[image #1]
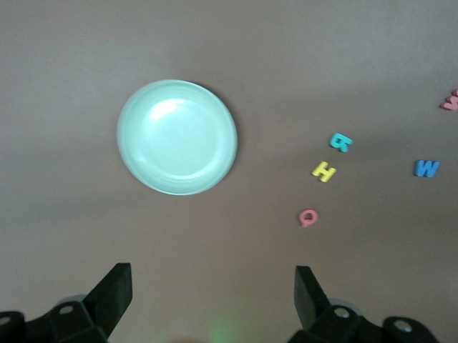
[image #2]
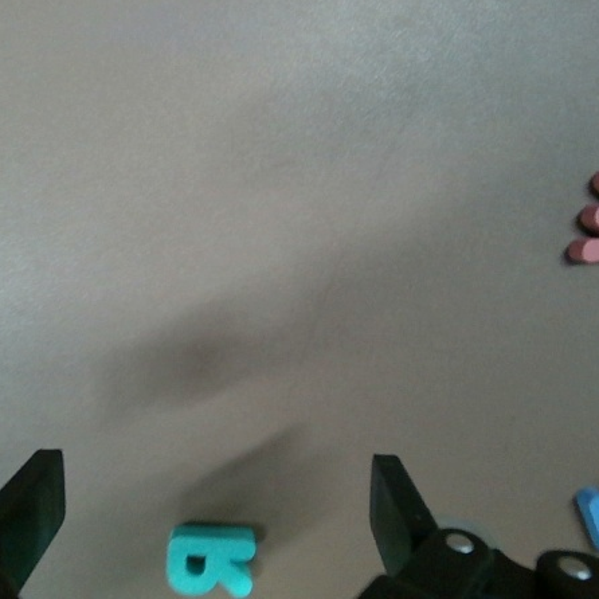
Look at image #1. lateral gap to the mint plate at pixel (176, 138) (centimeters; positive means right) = -8.8
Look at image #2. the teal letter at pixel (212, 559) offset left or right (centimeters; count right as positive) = -0.5
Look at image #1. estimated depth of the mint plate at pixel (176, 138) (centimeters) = 49.3
